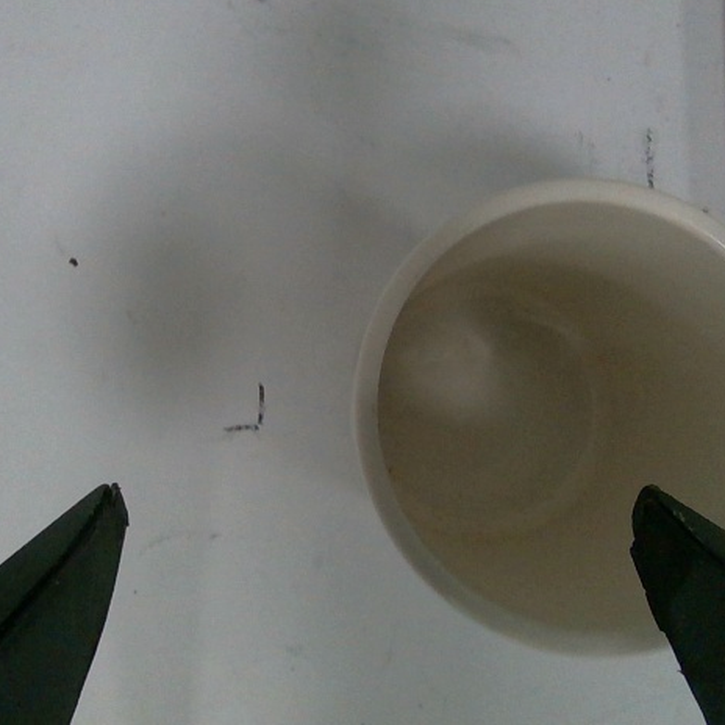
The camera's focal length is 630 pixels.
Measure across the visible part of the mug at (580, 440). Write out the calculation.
True size ≈ 8.9 cm
Opposite edges: (580, 182), (580, 653)
Size in pixels = 653 - 182 = 471 px
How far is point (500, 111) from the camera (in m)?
0.211
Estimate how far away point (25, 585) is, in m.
0.075
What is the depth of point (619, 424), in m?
0.184
